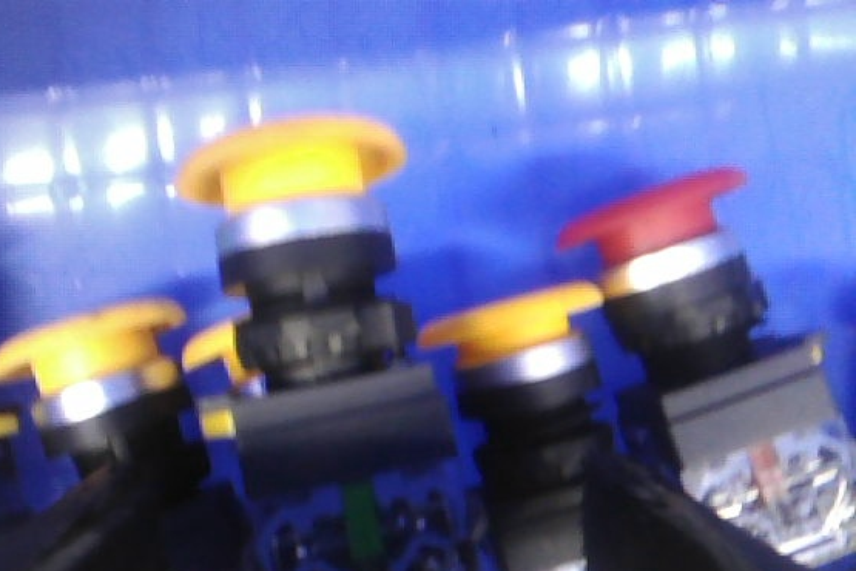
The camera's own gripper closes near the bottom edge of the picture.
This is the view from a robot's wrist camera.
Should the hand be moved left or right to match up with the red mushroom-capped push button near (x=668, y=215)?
right
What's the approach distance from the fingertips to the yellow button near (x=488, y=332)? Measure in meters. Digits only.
0.037
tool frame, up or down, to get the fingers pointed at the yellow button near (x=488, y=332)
up
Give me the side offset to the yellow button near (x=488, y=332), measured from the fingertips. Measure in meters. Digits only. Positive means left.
-0.024
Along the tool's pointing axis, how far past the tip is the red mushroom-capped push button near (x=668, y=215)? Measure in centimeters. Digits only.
4.6
